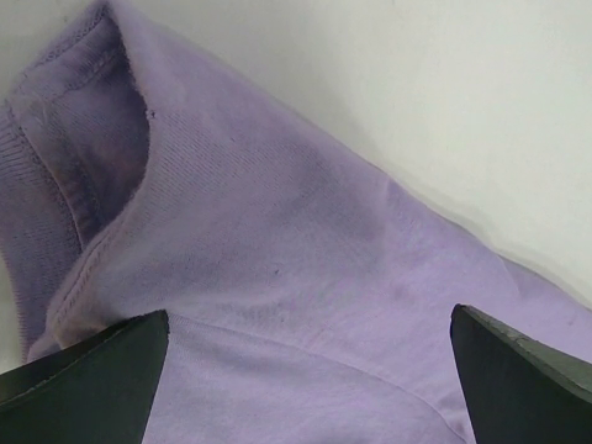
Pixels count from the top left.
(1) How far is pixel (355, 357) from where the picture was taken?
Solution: 0.190 meters
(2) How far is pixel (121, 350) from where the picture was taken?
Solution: 0.115 meters
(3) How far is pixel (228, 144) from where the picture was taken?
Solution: 0.132 meters
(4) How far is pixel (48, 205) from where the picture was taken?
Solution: 0.124 meters
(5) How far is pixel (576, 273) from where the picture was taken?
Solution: 0.256 meters
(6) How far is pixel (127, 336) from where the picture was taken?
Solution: 0.119 meters
